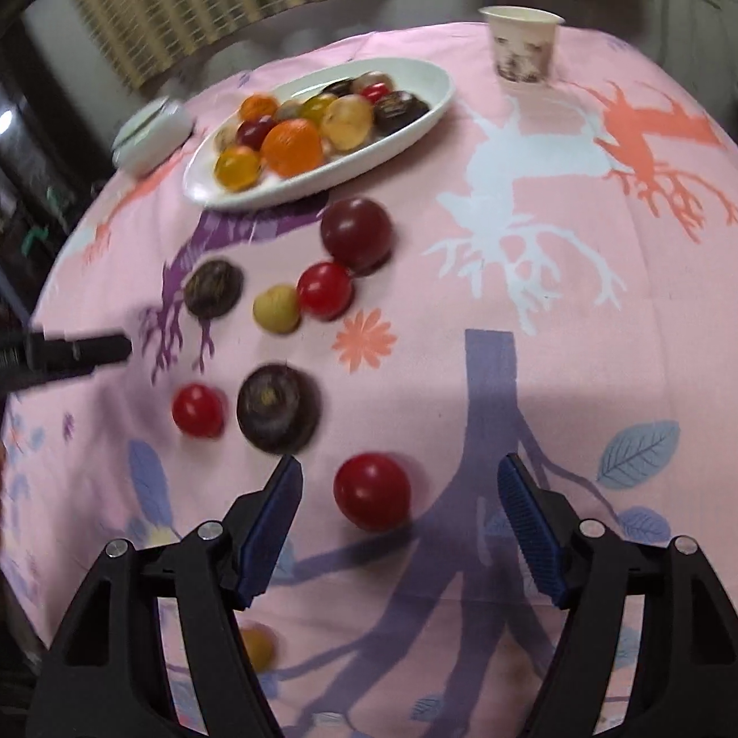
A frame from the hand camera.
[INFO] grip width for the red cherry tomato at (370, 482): 3.0cm
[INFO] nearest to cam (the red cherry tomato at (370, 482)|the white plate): The red cherry tomato
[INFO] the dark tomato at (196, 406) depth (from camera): 15.8cm
